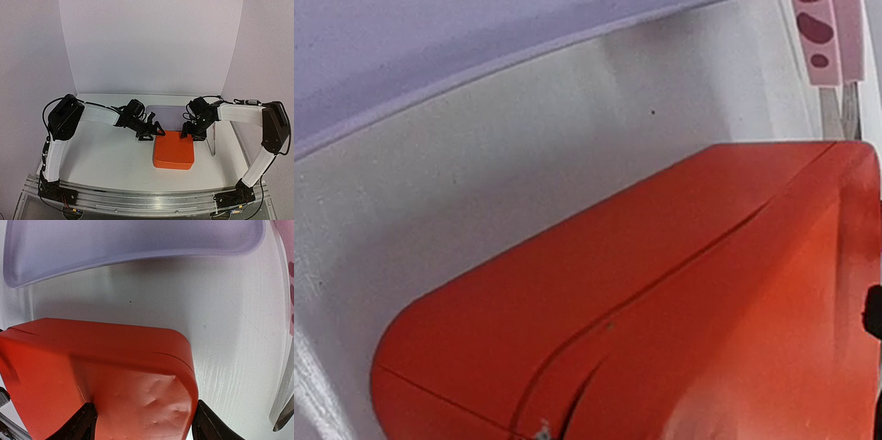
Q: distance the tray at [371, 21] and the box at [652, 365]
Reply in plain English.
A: Between the tray at [371, 21] and the box at [652, 365], the distance is 9.4 centimeters.
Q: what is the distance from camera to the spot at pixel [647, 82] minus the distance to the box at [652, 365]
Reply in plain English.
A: Along the optical axis, the spot at pixel [647, 82] is offset behind the box at [652, 365] by 10.0 centimeters.
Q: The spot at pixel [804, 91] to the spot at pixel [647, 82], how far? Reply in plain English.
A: The segment joining the spot at pixel [804, 91] and the spot at pixel [647, 82] has a length of 15.8 centimeters.
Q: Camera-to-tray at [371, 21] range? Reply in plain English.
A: From the lens, the tray at [371, 21] is about 10.9 centimeters away.
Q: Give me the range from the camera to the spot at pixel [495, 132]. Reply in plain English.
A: In camera coordinates, the spot at pixel [495, 132] has a depth of 13.8 centimeters.
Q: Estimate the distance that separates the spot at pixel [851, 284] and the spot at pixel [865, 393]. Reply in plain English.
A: The spot at pixel [851, 284] and the spot at pixel [865, 393] sit about 7.3 centimeters from each other.
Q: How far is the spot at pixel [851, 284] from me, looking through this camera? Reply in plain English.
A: The distance between the lens and the spot at pixel [851, 284] is 16.6 centimeters.
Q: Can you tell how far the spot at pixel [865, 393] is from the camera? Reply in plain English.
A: The range from the camera to the spot at pixel [865, 393] is 20.3 centimeters.
